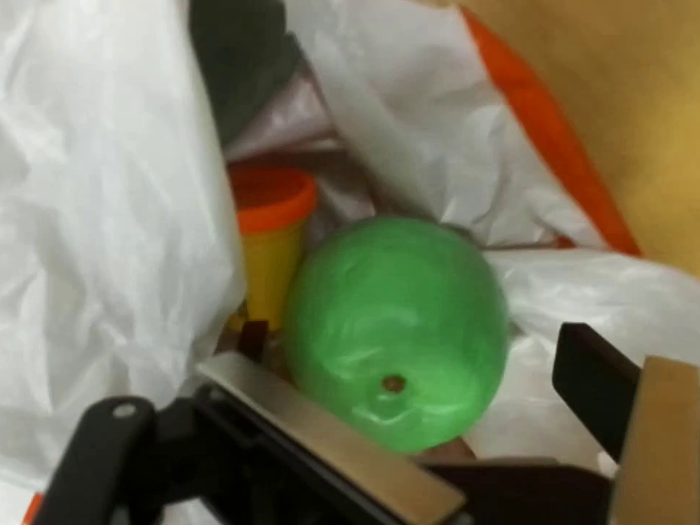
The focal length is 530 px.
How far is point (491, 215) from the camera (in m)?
0.20
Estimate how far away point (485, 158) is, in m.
0.19
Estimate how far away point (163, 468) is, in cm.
10.9
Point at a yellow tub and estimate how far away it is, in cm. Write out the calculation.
Pixel: (270, 269)
Edges: (271, 166), (285, 301)
Span in pixels = √((285 − 271)² + (301 − 166)²) = 136 px
True span ≈ 5.2 cm
Distance from the camera = focal length × true span / span in pixels = 530 × 5.2 / 136 = 20.3 cm
